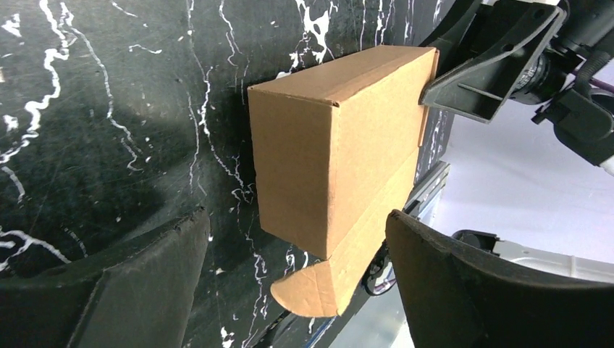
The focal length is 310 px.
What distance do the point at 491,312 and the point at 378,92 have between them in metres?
0.14

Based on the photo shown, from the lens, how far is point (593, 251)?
606 millimetres

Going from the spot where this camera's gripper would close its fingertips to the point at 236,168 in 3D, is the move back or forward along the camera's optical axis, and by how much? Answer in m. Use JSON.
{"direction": "forward", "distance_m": 0.038}

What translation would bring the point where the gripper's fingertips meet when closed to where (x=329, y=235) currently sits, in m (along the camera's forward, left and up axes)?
(0.023, -0.018, -0.014)

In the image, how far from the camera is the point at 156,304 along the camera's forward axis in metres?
0.10

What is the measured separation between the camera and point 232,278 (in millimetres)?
217

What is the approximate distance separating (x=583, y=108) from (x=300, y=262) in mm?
317

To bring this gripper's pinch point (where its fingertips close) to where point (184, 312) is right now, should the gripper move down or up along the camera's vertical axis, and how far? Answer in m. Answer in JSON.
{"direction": "down", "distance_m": 0.034}

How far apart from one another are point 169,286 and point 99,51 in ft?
0.29

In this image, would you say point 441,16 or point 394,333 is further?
point 394,333

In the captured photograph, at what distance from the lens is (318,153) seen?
152 mm

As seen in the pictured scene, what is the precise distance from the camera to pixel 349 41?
9.54 inches

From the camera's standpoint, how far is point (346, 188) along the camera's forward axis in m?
0.17

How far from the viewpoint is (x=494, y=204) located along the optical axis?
684 mm

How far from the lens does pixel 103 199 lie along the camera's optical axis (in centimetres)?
13.0

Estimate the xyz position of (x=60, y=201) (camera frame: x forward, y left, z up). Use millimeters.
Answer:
(118, 92, -9)

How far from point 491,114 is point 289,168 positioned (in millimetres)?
225

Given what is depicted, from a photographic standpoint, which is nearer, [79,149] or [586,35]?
[79,149]

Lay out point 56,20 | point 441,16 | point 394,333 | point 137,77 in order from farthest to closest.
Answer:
point 394,333 → point 441,16 → point 137,77 → point 56,20

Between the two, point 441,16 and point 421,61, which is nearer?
point 421,61

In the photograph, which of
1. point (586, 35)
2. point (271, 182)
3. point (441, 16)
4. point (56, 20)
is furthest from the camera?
point (441, 16)

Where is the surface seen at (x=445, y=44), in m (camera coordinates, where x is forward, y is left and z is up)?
(0.299, -0.139, 0.128)

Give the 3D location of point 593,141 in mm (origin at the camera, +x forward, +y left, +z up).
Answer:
(311, -294, 36)

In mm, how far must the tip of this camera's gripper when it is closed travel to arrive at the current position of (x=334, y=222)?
33

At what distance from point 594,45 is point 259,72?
0.34 m

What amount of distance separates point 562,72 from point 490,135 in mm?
323

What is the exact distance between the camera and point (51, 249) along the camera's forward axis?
0.12 meters
